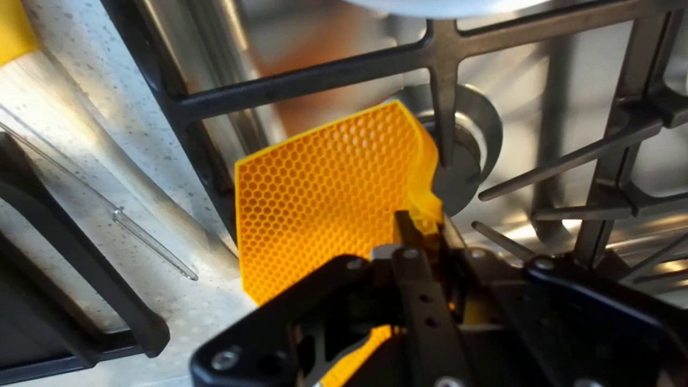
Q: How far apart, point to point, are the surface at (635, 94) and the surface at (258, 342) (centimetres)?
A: 27.1 centimetres
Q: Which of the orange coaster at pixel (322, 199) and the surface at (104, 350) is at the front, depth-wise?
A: The orange coaster at pixel (322, 199)
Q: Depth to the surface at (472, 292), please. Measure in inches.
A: 4.4 inches
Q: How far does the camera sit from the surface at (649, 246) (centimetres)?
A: 37.3 centimetres
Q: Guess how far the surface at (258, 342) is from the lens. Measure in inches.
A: 3.5 inches
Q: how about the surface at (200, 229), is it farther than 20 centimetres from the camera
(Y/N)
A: Y
